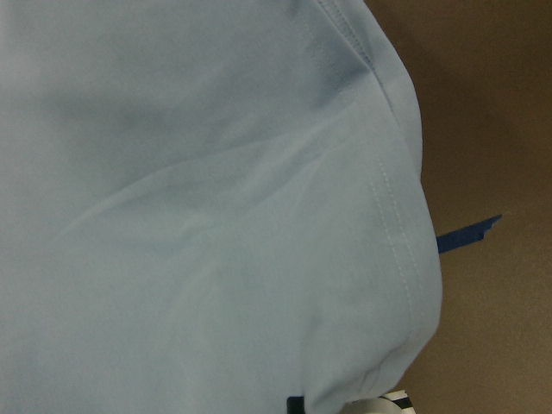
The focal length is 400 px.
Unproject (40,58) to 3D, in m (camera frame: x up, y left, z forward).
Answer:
(0.093, 0.149, 0.250)

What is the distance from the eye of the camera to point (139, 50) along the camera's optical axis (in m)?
0.241

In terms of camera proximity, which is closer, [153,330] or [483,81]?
[483,81]

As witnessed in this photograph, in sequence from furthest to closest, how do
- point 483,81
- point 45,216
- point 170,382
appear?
point 45,216
point 170,382
point 483,81

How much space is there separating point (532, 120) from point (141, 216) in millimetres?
232

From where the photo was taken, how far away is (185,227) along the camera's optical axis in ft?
0.805

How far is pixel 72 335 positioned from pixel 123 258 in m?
0.060

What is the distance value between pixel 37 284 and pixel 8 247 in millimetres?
33

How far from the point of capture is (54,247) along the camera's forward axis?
26.1 centimetres

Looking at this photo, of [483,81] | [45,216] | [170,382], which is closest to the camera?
[483,81]

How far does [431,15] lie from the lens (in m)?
0.215

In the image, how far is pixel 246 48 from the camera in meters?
0.230

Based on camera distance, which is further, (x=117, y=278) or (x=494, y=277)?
(x=117, y=278)

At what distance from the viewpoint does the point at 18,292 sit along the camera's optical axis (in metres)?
0.261

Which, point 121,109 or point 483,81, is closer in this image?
point 483,81

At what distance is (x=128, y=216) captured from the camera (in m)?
0.253

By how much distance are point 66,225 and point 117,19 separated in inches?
5.27

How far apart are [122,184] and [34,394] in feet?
0.472

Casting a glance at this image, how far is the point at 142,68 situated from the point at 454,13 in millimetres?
180

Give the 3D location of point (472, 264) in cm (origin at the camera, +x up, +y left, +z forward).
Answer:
(-3.4, -11.4, 23.2)

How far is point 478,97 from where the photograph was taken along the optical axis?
0.715 feet

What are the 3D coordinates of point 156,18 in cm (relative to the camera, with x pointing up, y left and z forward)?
(11.2, 7.2, 23.7)

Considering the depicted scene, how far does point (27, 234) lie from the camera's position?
0.263 m
